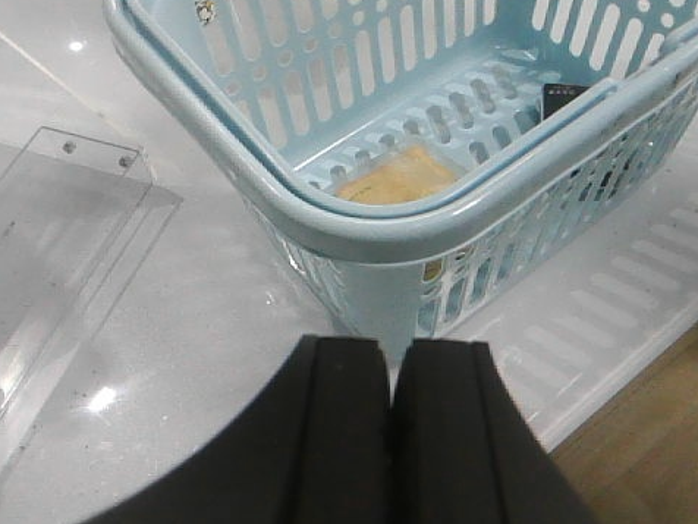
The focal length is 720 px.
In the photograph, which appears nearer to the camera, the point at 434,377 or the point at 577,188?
the point at 434,377

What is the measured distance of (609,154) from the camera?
0.36 metres

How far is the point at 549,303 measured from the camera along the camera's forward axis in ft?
1.43

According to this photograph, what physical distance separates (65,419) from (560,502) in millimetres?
400

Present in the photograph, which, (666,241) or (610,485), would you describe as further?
(610,485)

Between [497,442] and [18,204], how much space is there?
1.631 ft

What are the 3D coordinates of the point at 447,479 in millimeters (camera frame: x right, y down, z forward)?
(11, 24, 80)

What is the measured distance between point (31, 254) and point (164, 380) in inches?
5.42

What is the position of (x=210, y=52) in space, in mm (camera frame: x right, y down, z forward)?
(-77, -116, 401)

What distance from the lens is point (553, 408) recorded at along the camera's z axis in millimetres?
403

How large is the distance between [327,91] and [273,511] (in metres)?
0.43

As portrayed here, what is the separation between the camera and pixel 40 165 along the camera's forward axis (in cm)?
53.3

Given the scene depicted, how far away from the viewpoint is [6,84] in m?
0.58

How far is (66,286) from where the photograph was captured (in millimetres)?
475

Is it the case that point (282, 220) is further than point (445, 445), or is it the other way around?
point (282, 220)

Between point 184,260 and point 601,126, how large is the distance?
29.4 cm

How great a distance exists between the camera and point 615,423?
47.37 inches

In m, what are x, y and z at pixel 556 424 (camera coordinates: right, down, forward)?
(0.115, 0.090, 0.398)

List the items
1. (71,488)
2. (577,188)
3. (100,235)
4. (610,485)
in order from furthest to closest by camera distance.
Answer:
(610,485) > (100,235) > (71,488) > (577,188)

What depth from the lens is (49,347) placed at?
453mm

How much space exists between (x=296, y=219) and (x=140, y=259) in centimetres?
25.1

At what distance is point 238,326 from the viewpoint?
17.64 inches

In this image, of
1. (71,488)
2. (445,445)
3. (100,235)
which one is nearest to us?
(445,445)
